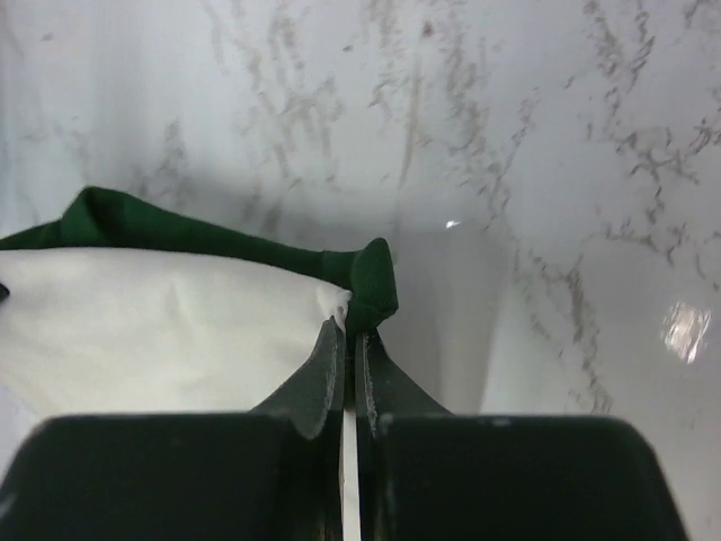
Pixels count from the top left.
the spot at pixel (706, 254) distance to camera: 13.8 centimeters
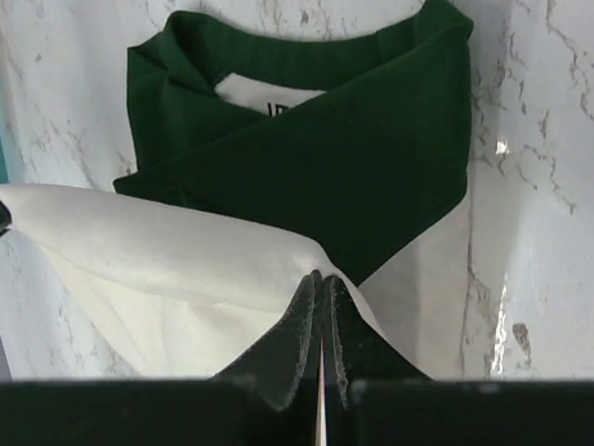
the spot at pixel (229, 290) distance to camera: 18.7 centimeters
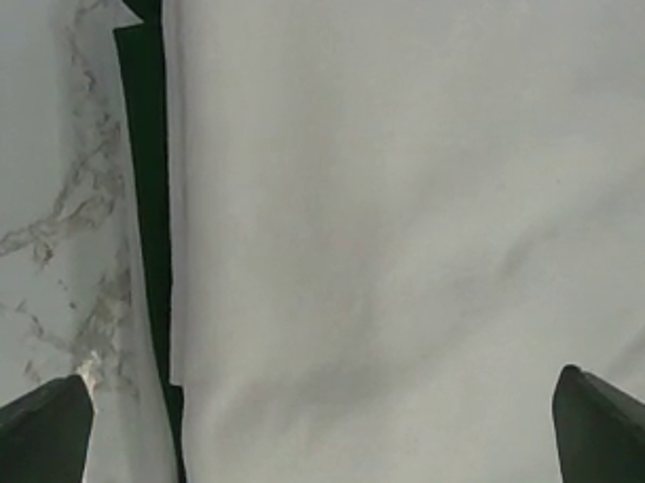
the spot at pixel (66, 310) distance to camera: 21.7 centimeters
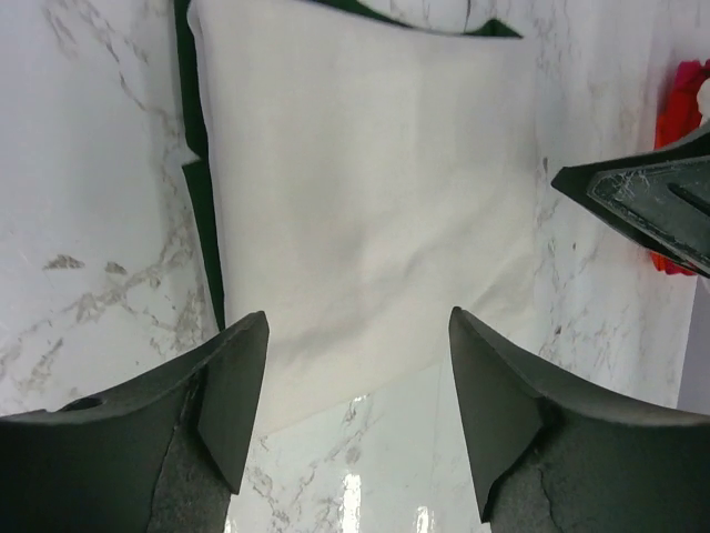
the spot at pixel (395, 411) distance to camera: 31.7 centimeters
